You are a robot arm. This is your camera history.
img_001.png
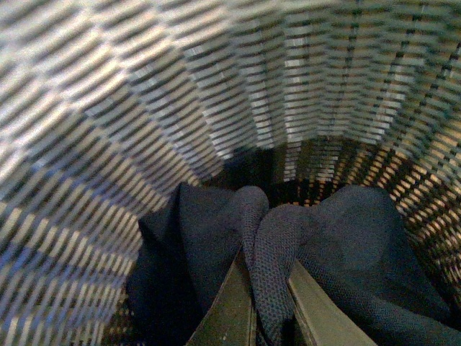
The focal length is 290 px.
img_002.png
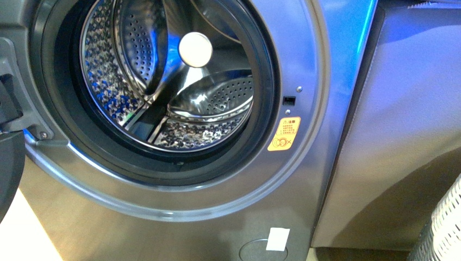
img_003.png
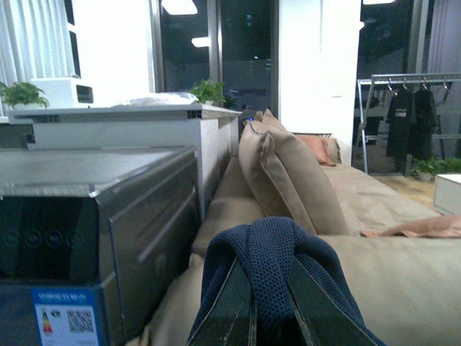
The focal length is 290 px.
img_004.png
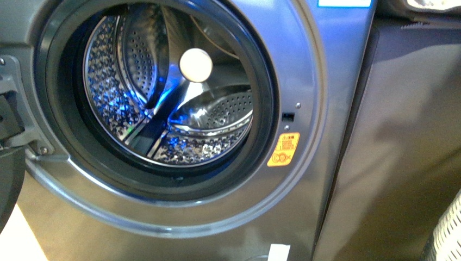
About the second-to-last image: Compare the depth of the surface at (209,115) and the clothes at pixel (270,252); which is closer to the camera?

the clothes at pixel (270,252)

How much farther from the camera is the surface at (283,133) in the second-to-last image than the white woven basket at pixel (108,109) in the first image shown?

461 mm

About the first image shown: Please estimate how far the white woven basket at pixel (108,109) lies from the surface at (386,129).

213 mm

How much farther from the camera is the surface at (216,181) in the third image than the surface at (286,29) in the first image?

905 mm

